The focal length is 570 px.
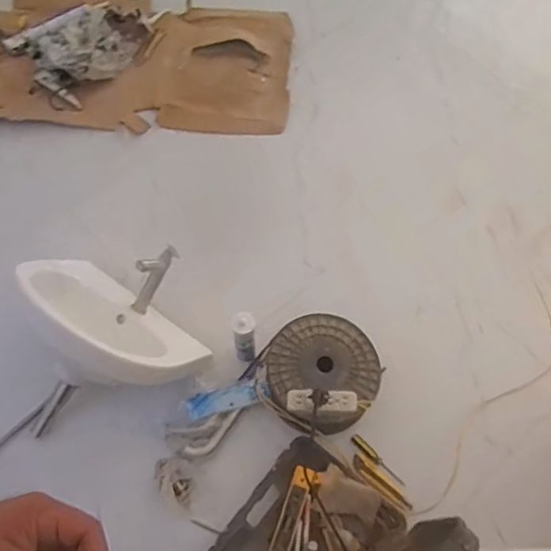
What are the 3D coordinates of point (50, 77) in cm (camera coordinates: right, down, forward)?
(-72.3, -63.7, 182.8)

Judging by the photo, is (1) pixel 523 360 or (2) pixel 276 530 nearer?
(2) pixel 276 530

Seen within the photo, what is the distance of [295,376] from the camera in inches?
48.73

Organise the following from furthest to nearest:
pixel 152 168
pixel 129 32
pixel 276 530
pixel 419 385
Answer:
1. pixel 129 32
2. pixel 152 168
3. pixel 419 385
4. pixel 276 530

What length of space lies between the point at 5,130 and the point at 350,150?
110.2 cm

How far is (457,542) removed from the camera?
904 millimetres

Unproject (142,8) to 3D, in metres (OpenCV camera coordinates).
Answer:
(-0.462, -0.931, 1.985)

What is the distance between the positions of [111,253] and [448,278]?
1.01 m

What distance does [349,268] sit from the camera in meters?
1.57

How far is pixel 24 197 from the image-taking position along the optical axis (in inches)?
69.26

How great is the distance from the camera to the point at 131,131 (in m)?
1.74

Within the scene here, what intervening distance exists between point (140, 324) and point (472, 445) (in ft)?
2.74

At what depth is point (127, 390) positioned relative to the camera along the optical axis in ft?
4.28

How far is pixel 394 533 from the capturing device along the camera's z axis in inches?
46.87

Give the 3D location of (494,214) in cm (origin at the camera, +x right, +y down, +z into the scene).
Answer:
(68.8, -19.0, 179.0)

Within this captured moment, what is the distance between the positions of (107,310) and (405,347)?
766 mm

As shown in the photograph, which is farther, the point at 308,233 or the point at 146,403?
the point at 308,233

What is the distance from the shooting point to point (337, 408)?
1.16 meters

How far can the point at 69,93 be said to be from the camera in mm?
1825

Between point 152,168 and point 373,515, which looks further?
point 152,168

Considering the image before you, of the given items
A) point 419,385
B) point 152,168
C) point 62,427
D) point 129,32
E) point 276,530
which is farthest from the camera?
point 129,32

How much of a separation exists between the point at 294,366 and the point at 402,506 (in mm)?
380

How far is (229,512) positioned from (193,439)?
17.5cm
